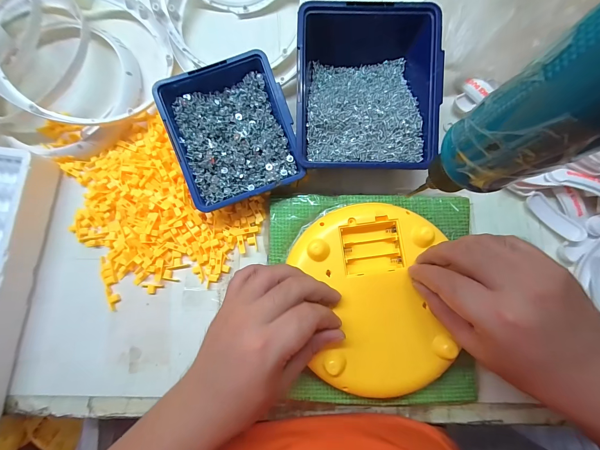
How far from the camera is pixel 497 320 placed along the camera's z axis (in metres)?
0.170

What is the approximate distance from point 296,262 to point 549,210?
30.3 centimetres

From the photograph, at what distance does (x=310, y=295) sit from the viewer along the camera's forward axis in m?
0.216

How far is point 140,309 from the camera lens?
301mm

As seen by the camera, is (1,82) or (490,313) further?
(1,82)

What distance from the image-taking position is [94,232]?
0.311m

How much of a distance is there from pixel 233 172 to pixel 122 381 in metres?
0.259

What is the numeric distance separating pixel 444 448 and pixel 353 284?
0.192m

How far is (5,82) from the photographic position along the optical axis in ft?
0.920

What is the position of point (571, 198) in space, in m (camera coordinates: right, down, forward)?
(0.312, -0.031, 0.307)

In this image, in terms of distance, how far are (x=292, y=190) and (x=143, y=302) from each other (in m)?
0.211

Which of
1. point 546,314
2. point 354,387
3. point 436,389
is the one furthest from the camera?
point 436,389

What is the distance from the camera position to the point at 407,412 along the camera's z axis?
288 millimetres

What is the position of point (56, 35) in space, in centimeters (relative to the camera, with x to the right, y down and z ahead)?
(-32.4, -25.2, 35.6)

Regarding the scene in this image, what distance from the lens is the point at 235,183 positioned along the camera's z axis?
0.287 meters

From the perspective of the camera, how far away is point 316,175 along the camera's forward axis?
1.052ft

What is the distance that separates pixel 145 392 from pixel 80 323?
0.115 meters

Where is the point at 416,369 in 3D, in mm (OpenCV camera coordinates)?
(108, 133, 247)

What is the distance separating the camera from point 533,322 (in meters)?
0.166

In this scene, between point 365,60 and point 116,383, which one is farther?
point 365,60

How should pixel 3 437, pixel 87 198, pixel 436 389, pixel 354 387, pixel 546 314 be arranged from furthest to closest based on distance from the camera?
pixel 3 437, pixel 87 198, pixel 436 389, pixel 354 387, pixel 546 314

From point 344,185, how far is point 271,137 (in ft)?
0.335

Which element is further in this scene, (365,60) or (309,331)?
(365,60)
